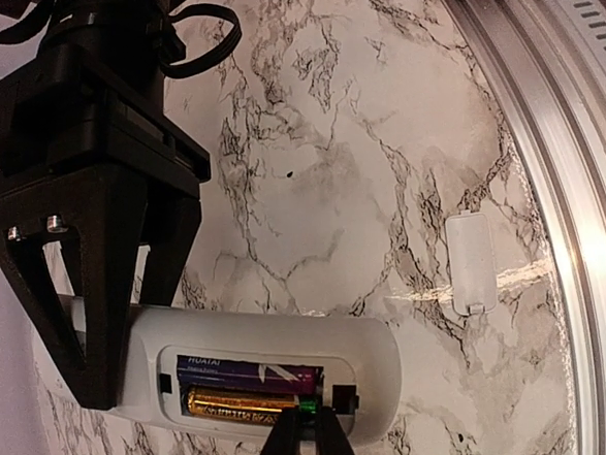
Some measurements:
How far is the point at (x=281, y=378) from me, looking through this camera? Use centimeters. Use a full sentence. From the viewpoint of this photo, the point at (x=281, y=378) is 9.5 centimeters away.
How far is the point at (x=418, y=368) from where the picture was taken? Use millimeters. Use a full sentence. The distance between the lens and the point at (x=418, y=368) is 195 millimeters.
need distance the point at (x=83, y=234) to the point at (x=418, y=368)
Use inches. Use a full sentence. A string stretched from the point at (x=83, y=234) to the point at (x=418, y=368) would measure 7.6 inches.
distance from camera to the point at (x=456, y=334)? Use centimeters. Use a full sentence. Relative to the camera, the point at (x=456, y=334) sits at a depth of 18.9 centimeters.
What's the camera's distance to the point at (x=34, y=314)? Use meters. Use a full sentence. In camera coordinates, the point at (x=34, y=314) has a depth of 0.091 meters.
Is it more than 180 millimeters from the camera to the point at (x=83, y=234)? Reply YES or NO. NO
